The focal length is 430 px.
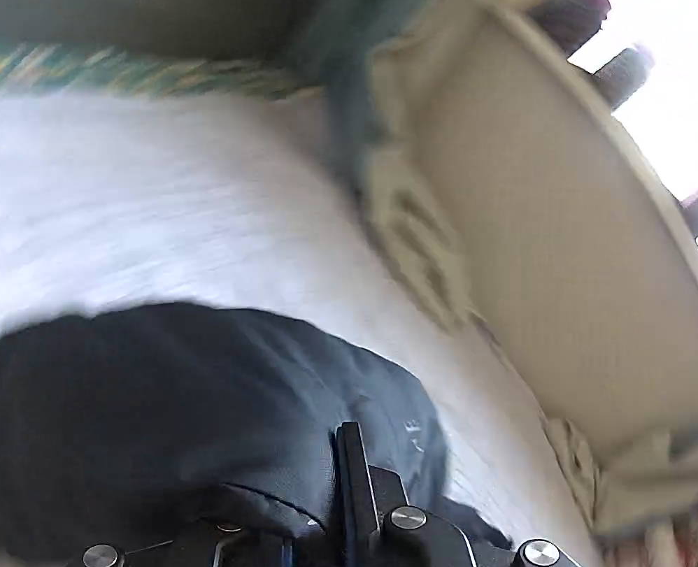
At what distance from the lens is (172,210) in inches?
15.94

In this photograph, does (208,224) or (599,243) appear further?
(599,243)

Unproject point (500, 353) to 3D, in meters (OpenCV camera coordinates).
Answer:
(0.348, 0.153, 0.932)

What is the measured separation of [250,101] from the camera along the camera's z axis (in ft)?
2.44

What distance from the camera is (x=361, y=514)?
0.08 metres

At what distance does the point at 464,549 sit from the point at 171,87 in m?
0.69

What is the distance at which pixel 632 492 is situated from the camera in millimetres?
789

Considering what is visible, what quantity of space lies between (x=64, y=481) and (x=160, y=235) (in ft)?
1.02

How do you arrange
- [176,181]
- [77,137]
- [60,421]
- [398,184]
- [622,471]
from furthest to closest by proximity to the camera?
[622,471] > [398,184] > [176,181] > [77,137] > [60,421]

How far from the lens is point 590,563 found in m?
0.65

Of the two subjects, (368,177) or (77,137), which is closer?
(77,137)

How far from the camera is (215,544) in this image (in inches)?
2.51

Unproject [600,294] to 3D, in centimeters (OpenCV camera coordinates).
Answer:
(56.3, 1.2, 84.5)

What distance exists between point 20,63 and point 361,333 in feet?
1.82

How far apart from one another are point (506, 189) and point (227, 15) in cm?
64.2

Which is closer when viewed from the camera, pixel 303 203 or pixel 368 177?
pixel 303 203

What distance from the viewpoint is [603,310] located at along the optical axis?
85.2cm

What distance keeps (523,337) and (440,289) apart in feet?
1.00

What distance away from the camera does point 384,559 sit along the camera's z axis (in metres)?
0.07

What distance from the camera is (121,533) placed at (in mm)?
85

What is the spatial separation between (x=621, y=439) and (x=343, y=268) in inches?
34.73

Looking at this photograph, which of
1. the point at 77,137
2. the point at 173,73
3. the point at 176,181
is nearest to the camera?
the point at 77,137

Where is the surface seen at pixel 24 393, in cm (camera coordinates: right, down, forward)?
(-10.4, 3.3, 10.6)
